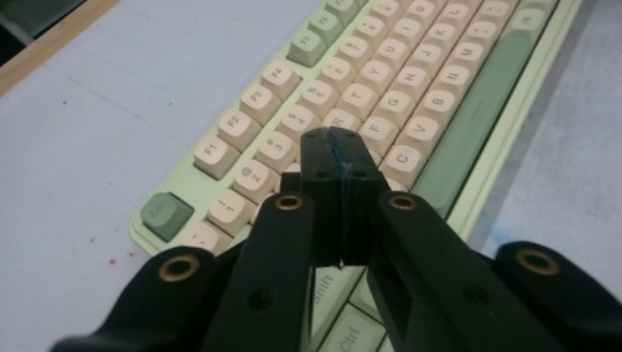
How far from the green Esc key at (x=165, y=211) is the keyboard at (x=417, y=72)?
Approximately 145 millimetres.
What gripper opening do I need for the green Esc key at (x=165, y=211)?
Approximately 19 millimetres.
